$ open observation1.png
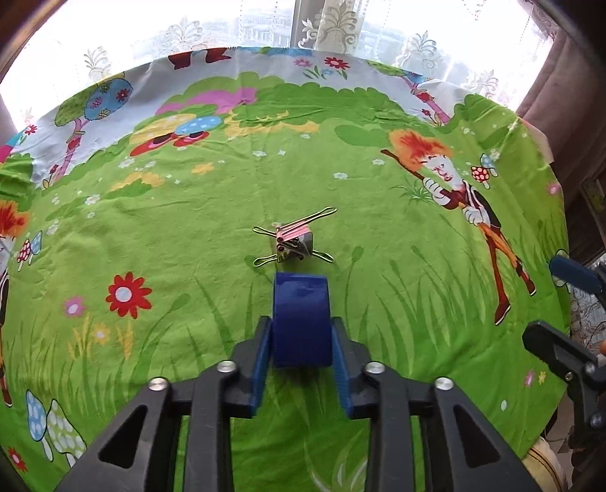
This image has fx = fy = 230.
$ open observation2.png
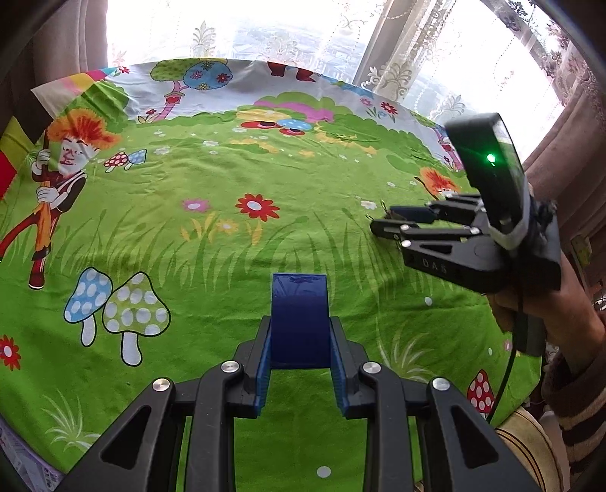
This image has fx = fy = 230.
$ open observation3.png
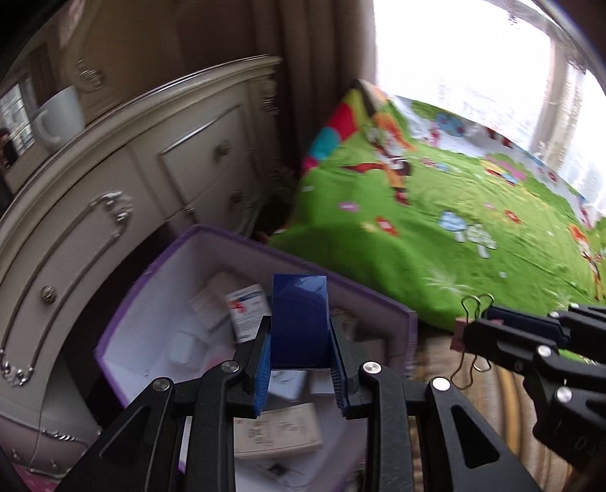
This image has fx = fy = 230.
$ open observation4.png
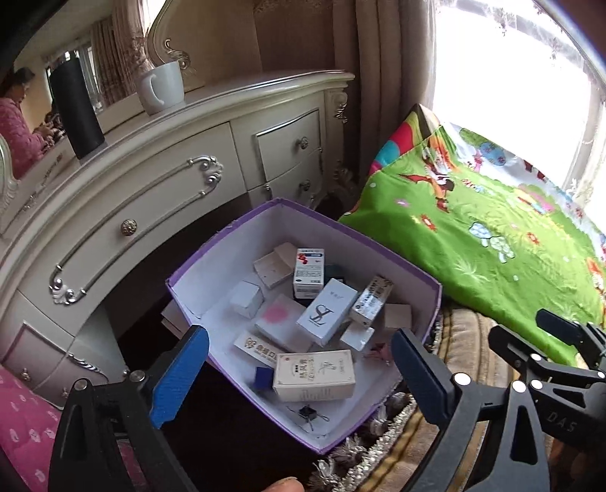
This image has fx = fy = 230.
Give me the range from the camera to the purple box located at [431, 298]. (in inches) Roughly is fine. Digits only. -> 10
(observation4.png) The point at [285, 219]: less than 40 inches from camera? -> yes
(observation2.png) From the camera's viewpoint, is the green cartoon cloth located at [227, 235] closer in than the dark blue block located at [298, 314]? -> no
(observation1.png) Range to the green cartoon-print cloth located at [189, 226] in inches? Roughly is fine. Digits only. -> 6
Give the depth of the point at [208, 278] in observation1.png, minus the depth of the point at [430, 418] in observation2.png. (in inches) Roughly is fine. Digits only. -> 3
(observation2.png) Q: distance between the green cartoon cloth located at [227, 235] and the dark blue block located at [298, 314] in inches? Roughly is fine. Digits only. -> 4
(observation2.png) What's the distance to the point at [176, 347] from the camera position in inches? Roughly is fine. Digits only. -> 5
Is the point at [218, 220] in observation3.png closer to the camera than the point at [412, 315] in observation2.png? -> no
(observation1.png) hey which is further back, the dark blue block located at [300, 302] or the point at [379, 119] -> point at [379, 119]
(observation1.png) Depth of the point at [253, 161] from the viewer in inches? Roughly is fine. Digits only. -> 8
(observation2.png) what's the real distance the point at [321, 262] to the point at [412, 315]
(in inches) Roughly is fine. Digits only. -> 4
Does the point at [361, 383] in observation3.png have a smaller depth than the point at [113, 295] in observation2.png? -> yes
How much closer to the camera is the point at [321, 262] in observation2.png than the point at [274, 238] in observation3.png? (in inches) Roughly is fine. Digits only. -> 3
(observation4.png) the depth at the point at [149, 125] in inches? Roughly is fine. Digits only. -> 9
